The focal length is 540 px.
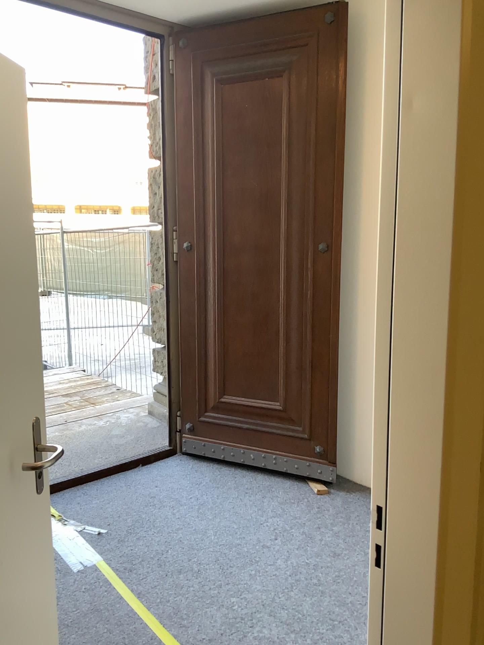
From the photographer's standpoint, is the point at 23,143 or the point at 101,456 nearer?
the point at 23,143

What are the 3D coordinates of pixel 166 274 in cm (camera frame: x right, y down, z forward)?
(-52, -29, 374)

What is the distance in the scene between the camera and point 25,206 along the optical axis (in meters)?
1.34

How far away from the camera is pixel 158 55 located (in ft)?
11.5

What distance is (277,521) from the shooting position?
297 centimetres

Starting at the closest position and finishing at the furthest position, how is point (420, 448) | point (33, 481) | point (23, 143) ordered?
point (420, 448) < point (23, 143) < point (33, 481)

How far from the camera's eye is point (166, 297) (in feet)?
12.4

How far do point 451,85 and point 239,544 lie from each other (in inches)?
97.2

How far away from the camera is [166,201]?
3.63 metres

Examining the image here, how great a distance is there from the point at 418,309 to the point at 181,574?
2075 mm

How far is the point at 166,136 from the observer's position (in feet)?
11.7

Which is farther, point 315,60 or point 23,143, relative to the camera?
point 315,60

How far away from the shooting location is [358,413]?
11.2 ft

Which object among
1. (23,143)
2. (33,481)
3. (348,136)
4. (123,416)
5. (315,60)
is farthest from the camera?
(123,416)

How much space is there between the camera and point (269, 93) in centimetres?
322

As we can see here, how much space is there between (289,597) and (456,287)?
1928 millimetres

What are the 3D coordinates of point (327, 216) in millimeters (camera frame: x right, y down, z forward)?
(509, -579, 3141)

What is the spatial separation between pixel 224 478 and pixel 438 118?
9.90 ft

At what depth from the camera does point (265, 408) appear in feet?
11.5

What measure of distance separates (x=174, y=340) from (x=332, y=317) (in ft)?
3.88

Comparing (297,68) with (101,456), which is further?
(101,456)

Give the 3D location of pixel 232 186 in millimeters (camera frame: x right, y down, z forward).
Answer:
(-58, -823, 3414)

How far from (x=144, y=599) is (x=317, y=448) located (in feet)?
4.77
